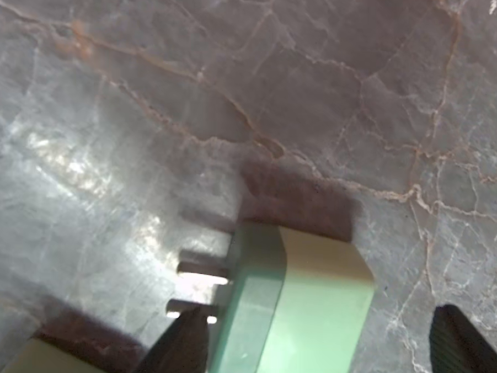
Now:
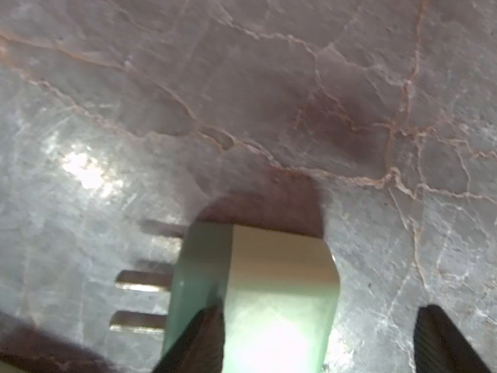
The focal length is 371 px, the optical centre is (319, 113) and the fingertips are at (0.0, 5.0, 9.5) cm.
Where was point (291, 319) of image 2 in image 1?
[334, 313]
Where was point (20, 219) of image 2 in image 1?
[82, 208]
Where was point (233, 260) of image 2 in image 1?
[288, 256]
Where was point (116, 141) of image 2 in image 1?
[180, 143]
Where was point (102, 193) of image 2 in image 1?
[161, 190]
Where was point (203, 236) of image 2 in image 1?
[254, 235]
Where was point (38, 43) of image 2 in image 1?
[122, 49]
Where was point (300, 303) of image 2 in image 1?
[343, 298]
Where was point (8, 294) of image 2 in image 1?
[61, 279]
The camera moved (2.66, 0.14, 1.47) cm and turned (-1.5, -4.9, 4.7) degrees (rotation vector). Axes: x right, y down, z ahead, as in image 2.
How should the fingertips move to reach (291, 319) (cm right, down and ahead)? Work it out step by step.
Match in image 1: (334, 313)
Lens distortion: small
Without the rotation = (334, 313) rotated by (1.5, 4.9, -4.7) degrees = (381, 299)
Disparity in x = 381 - 291 = 90 px
Pixels from centre = 381 - 319 = 62 px
Depth = (focal length × move right - pixels from centre × move ahead) / disparity = (371 × 2.66 - 62 × 1.47) / 90 = (986.86 - 91.14) / 90 = 895.72 / 90 = 10.0 cm
Right of the camera ≈ -0.7 cm
Down from the camera ≈ 5.2 cm
From the fingertips = (right, down, depth) - fingertips = (-0.7, 5.2, 10.0) - (0.0, 5.0, 9.5) = (-0.7, 0.2, 0.5) cm
Between the fingers? yes
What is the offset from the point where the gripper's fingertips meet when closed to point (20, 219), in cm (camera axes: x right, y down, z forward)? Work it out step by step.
Match in image 1: (82, 208)
Lens distortion: small
Without the rotation = (82, 208) rotated by (1.5, 4.9, -4.7) degrees = (133, 210)
Disparity in x = 133 - 20 = 113 px
Pixels from centre = 133 - 319 = -186 px
Depth = (focal length × move right - pixels from centre × move ahead) / disparity = (371 × 2.66 - (-186) × 1.47) / 113 = (986.86 - (-273.42)) / 113 = 1260.28 / 113 = 11.2 cm
Right of the camera ≈ -9.1 cm
Down from the camera ≈ 3.0 cm
From the fingertips = (right, down, depth) - fingertips = (-9.1, 3.0, 11.2) - (0.0, 5.0, 9.5) = (-9.1, -2.0, 1.7) cm
Between the fingers? no
